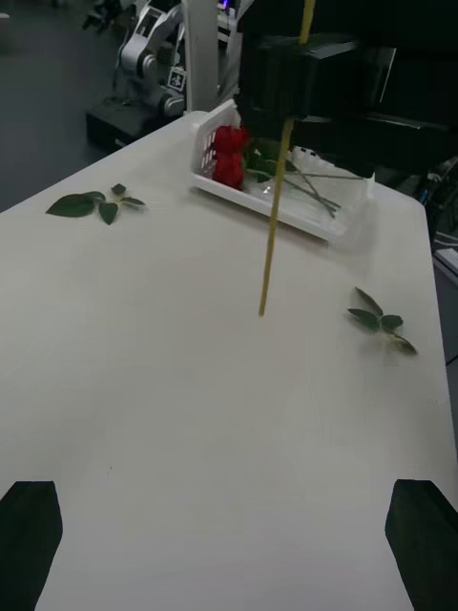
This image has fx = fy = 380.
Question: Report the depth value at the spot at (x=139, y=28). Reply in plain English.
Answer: The range from the camera to the spot at (x=139, y=28) is 199.9 centimeters.

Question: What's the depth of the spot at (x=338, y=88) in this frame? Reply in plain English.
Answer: In this image, the depth of the spot at (x=338, y=88) is roughly 15.0 centimeters.

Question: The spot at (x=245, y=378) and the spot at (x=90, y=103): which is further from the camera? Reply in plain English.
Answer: Of the spot at (x=245, y=378) and the spot at (x=90, y=103), the one sitting further away is the spot at (x=90, y=103).

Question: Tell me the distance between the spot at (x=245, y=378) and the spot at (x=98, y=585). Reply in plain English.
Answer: From the spot at (x=245, y=378) to the spot at (x=98, y=585) it is 25.4 centimeters.

